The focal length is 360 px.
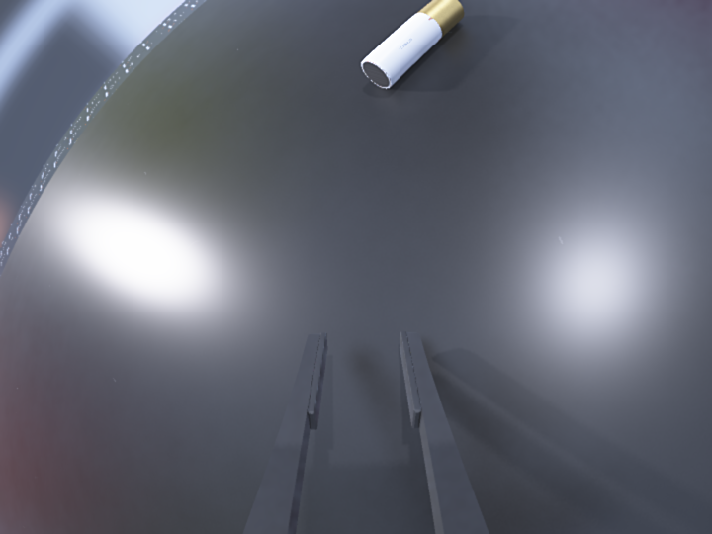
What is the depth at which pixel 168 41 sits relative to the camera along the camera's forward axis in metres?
0.343

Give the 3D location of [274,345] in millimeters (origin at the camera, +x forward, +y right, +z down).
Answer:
(135, -32, 30)

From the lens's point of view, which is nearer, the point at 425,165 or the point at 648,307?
the point at 648,307

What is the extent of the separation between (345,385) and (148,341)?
115mm

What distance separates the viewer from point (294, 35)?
21.6 centimetres

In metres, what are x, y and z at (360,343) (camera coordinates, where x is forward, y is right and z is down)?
(0.122, 0.002, 0.026)

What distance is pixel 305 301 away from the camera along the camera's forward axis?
0.447 ft

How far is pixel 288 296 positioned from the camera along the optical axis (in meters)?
0.140

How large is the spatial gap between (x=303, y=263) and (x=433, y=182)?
6.0 cm

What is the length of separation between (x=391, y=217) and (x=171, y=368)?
4.86 inches

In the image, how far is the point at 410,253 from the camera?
0.126 m

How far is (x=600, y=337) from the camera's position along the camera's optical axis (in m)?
0.092

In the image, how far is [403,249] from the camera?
0.420 feet

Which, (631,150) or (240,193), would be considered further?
(240,193)

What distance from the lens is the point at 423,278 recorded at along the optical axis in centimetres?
12.2

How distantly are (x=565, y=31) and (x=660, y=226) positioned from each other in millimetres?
114

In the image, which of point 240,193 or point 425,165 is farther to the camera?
point 240,193
